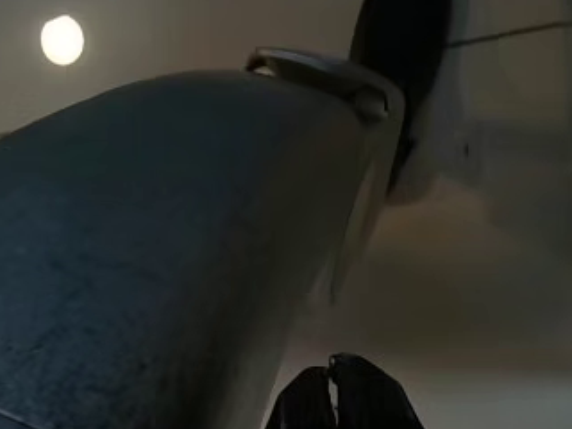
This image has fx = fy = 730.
Of pixel (52, 369) and pixel (496, 102), which is a longer way from the camera? -> Pixel (496, 102)
Of the two, pixel (50, 408) and pixel (440, 161), which one is farther back? -> Pixel (440, 161)
Estimate how far pixel (27, 297) lies from pixel (431, 11) in the physical scene. Use inches. -> 20.4 in
Answer this for the image: pixel (27, 297) closer to the camera than pixel (562, 261)? Yes or no? -> Yes
